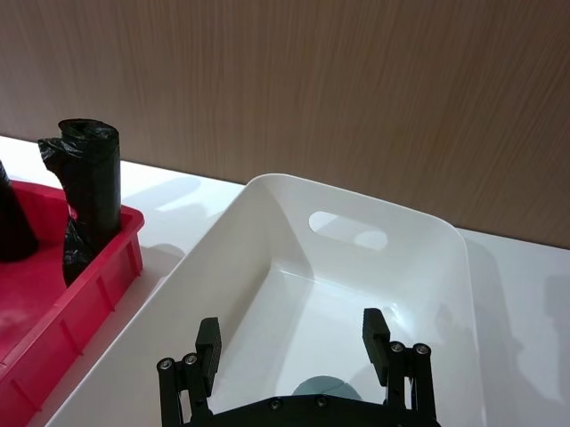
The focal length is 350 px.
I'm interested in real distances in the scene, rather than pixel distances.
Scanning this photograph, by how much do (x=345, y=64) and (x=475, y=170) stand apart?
0.683ft

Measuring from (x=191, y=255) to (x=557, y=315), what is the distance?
1.305 feet

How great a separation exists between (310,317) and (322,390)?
0.241ft

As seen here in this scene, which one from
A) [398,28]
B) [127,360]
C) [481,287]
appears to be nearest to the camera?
[127,360]

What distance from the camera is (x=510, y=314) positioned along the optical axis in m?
0.38

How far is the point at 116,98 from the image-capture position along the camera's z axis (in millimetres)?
481

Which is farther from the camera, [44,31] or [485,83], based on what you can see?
[44,31]

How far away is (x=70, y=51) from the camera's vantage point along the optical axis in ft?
1.48

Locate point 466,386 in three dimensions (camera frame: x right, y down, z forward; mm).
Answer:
(111, 105, 210)

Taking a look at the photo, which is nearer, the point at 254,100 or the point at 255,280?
the point at 255,280

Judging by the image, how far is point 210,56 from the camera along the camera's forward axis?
419 mm

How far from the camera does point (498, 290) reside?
1.328 ft

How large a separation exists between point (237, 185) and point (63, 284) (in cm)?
25.6

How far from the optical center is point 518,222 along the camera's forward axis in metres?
0.46

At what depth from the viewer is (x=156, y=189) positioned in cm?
49.2

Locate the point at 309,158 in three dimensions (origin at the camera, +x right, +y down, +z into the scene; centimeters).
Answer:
(3.6, -7.5, 47.7)

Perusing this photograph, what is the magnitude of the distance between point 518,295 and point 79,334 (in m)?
0.45

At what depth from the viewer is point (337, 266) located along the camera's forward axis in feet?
1.22

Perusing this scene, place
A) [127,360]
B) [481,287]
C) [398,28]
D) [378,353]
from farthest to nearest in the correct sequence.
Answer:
[481,287] → [398,28] → [127,360] → [378,353]

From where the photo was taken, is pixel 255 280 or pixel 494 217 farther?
pixel 494 217

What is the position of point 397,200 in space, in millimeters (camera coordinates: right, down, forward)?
(159, -19, 488)

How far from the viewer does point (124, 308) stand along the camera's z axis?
0.34m

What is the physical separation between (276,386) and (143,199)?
0.30 metres
